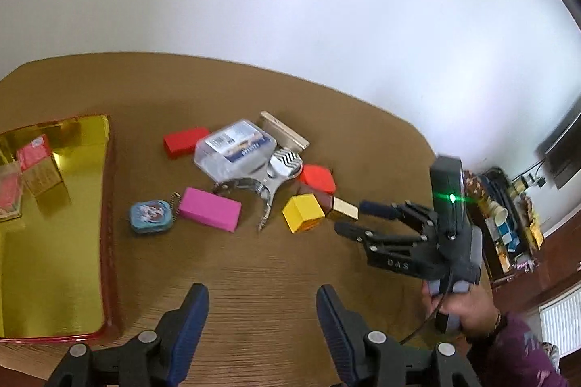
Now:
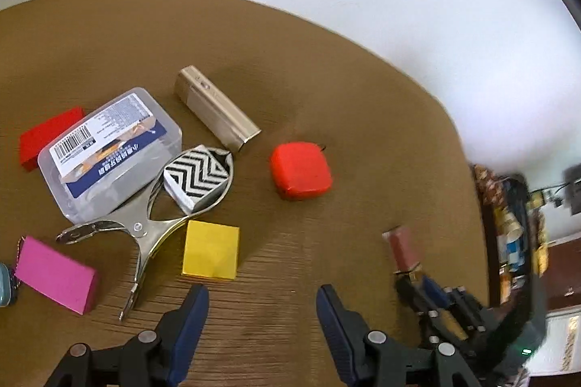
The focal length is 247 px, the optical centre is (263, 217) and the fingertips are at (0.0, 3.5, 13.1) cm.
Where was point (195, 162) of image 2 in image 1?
[286, 153]
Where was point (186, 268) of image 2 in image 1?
[285, 215]
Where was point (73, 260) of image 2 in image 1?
[226, 198]
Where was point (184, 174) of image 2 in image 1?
[283, 158]
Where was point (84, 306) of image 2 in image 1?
[235, 225]
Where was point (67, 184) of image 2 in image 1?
[225, 157]
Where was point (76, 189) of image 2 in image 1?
[232, 159]
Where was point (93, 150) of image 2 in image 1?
[235, 144]
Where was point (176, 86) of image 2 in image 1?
[258, 121]
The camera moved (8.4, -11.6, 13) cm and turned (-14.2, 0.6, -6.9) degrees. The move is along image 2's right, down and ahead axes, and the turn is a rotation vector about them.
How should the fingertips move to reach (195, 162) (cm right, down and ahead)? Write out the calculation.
Same point in image 1: (286, 153)
Lens distortion: small
With the camera's turn undone = (286, 153) rotated by (14.2, -0.6, 6.9) degrees = (298, 85)
Parallax in x = 298 - 195 = 103 px
Pixels from centre = 298 - 263 = 35 px
Depth = (focal length · move right - pixels from centre · move ahead) / parallax = (247 · 8.4 - 35 · 13) / 103 = (2074.8 - 455) / 103 = 1619.8 / 103 = 15.7 cm
Right of the camera ≈ -4.5 cm
Down from the camera ≈ -3.6 cm
Offset = (right, down, depth) - fingertips = (-4.5, -3.6, 15.7) - (0.0, 3.5, 13.1) = (-4.5, -7.1, 2.6) cm
Between the fingers? no
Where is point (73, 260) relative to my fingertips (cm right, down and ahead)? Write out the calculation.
Same point in image 1: (226, 198)
Lens distortion: too large to triangulate
Depth ≈ 11.9 cm
Right of the camera ≈ -11.9 cm
Down from the camera ≈ 2.7 cm
Offset = (right, down, depth) - fingertips = (-11.9, 2.7, 11.9) - (0.0, 3.5, 13.1) = (-11.9, -0.8, -1.2) cm
Between the fingers? no
